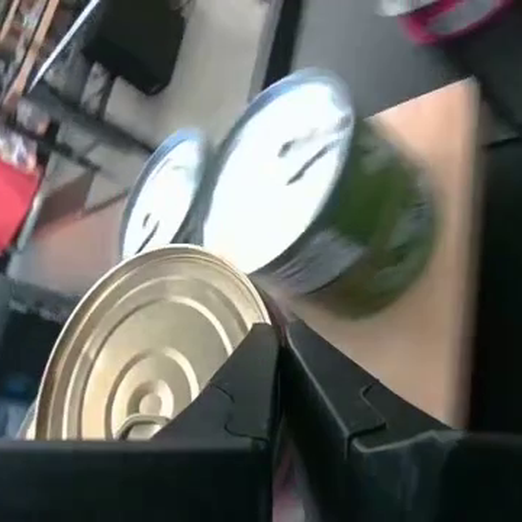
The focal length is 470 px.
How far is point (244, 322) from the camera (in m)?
0.115
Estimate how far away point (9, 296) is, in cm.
279.5
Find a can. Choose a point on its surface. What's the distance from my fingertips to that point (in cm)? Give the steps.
Where the fingertips would meet: pixel (281, 347), depth ≈ 11.0 cm
Can: pixel (319, 224), depth ≈ 16.0 cm
Ahead = object depth − fingertip depth = 16.0 − 11.0 = 5.0 cm
Right of the fingertips ≈ 1.7 cm
Down from the fingertips ≈ -3.3 cm
Straight-line distance = √(ahead² + right² + down²) = √(5.0² + 1.7² + (-3.3)²) = 6.2 cm
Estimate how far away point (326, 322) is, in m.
0.223
